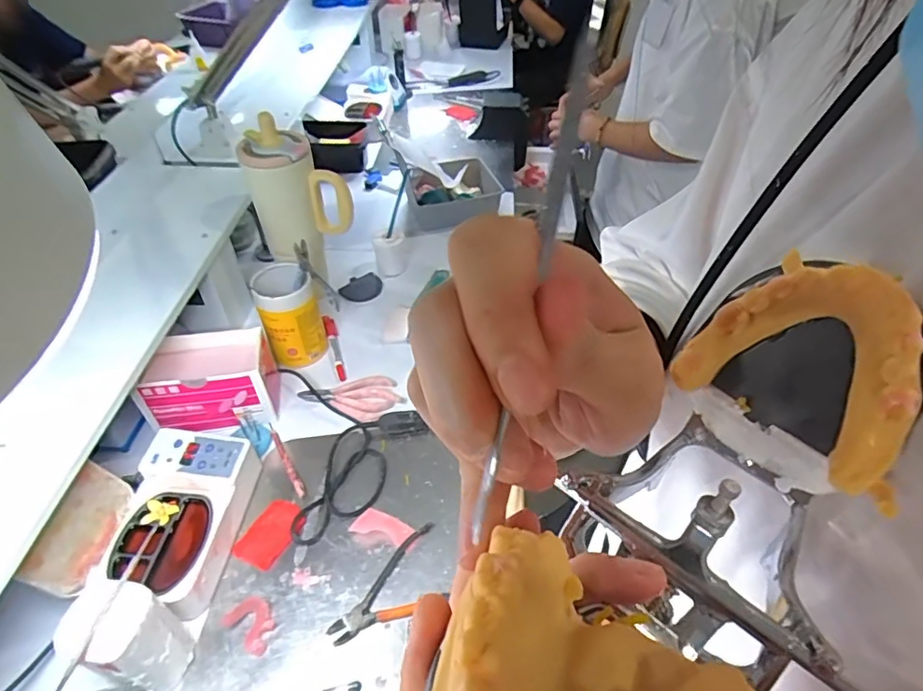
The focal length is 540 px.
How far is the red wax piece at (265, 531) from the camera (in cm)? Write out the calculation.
Endpoints: (295, 503), (246, 563)
True size ≈ 9.0 cm
Size in pixels = √((295 − 246)² + (563 − 503)²) = 77 px
Distance = focal length × true size ÷ size in pixels = 540 × 9.0 ÷ 77 = 63.1 cm
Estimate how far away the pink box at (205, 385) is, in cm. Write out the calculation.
Endpoints: (135, 386), (280, 386)
True size ≈ 19.0 cm
Size in pixels = 280 − 135 = 145 px
Distance = focal length × true size ÷ size in pixels = 540 × 19.0 ÷ 145 = 70.8 cm
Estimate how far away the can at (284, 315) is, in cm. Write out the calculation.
Endpoints: (275, 263), (305, 366)
True size ≈ 15.6 cm
Size in pixels = √((305 − 275)² + (366 − 263)²) = 107 px
Distance = focal length × true size ÷ size in pixels = 540 × 15.6 ÷ 107 = 78.7 cm
